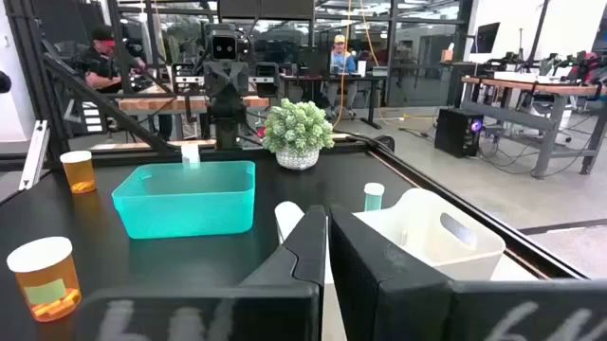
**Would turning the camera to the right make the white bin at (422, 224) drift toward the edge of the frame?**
no

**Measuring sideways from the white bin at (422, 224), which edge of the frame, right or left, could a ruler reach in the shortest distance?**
right

